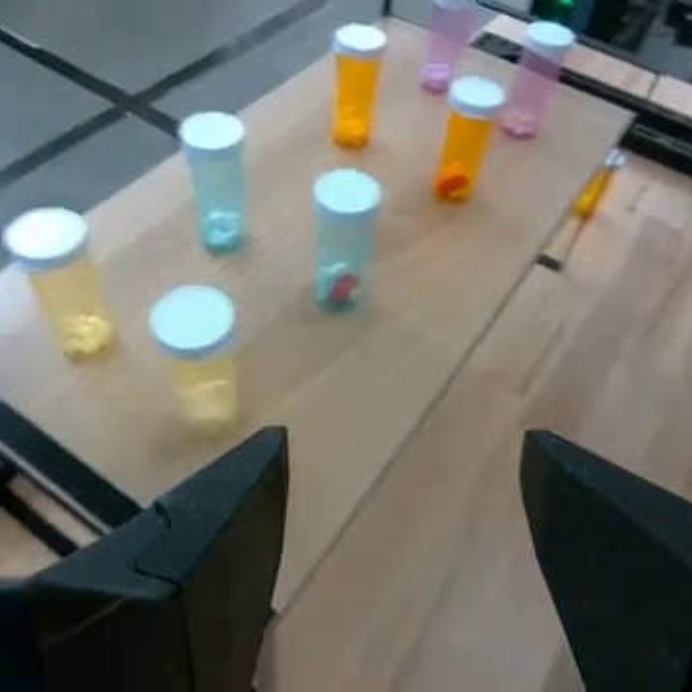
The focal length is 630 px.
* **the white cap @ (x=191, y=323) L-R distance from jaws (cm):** 6.4 left
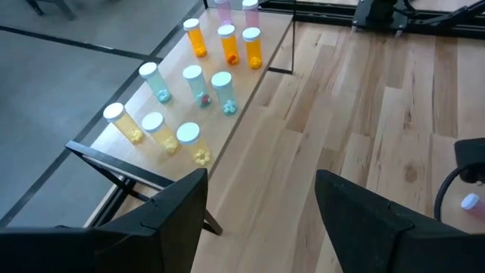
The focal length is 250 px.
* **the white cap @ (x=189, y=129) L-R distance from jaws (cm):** 7.2 left
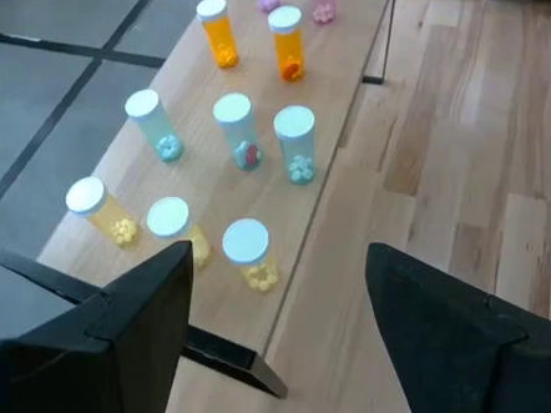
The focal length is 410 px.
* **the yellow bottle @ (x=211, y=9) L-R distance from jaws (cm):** 4.5 left
